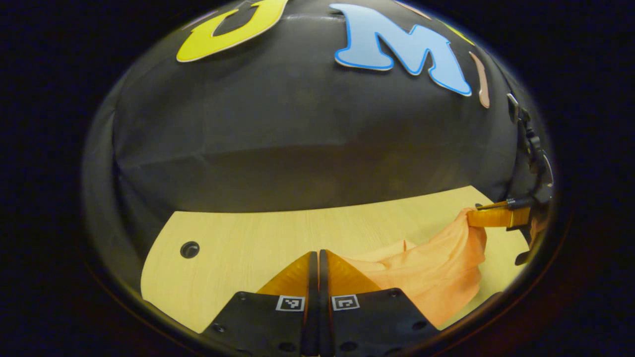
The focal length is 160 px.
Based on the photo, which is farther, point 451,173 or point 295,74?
point 451,173

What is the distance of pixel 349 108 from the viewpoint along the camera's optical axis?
264mm

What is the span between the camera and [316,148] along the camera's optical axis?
301 millimetres

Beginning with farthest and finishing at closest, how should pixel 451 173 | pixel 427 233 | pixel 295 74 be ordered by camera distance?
pixel 451 173 > pixel 427 233 > pixel 295 74

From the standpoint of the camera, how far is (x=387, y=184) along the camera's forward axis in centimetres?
38.3

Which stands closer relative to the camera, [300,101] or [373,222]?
[300,101]

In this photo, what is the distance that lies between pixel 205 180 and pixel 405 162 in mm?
488

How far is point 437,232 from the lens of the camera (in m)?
0.30

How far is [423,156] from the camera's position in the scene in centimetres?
35.1

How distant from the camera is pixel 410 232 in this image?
0.31 metres

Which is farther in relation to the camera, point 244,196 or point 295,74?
point 244,196

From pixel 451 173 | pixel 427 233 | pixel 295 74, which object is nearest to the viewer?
pixel 295 74

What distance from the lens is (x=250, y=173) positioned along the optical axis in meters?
0.31

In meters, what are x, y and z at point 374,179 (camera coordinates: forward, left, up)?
(0.368, -0.140, 0.007)

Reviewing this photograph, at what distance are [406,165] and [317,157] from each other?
0.764ft

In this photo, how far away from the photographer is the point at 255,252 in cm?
26.8

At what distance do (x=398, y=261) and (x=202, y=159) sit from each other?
0.45 metres

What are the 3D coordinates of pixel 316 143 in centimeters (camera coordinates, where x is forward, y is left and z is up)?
(29.6, 0.1, 8.4)

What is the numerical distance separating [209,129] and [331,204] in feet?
1.11

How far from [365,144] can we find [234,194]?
1.051 feet

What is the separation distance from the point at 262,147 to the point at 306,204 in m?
0.18

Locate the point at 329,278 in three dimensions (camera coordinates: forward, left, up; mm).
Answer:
(85, -8, -71)

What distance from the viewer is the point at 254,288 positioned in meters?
0.19
